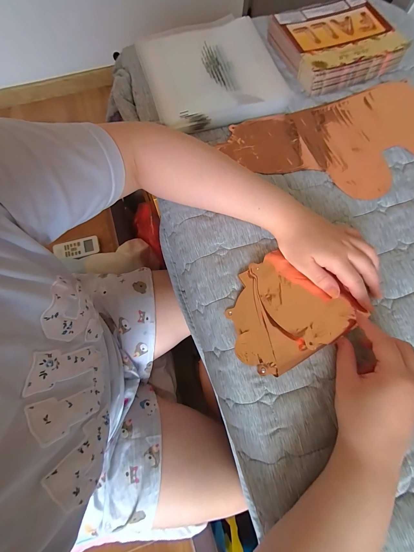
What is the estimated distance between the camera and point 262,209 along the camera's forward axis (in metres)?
0.312

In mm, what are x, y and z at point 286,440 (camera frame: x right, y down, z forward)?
(91, 188, 272)

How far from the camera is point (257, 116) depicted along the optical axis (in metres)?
0.409

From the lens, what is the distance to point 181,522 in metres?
0.450

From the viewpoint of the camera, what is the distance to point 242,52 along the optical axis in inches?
17.12

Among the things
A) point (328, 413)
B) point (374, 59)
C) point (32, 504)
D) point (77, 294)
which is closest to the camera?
point (32, 504)

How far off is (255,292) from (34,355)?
263 millimetres

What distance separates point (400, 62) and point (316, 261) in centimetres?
47.6

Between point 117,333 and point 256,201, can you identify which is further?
point 117,333

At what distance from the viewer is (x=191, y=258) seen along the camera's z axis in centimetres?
35.2

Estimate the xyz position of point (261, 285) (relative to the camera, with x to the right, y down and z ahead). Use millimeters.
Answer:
(73, 13, 317)

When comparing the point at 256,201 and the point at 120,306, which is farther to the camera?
the point at 120,306

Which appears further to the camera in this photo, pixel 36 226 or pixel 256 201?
pixel 256 201

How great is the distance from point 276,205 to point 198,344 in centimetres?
31.0

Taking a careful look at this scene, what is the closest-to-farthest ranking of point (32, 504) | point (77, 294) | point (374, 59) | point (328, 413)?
point (32, 504)
point (328, 413)
point (77, 294)
point (374, 59)

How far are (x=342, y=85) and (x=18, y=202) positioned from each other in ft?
1.823

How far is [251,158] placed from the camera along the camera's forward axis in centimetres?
39.2

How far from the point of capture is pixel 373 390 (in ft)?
0.780

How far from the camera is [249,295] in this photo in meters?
0.316

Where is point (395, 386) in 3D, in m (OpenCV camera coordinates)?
(0.180, 0.106, 0.228)

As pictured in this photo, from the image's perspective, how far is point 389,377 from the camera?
0.235 meters

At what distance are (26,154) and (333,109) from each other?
18.62 inches

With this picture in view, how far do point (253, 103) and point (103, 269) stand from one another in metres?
0.486
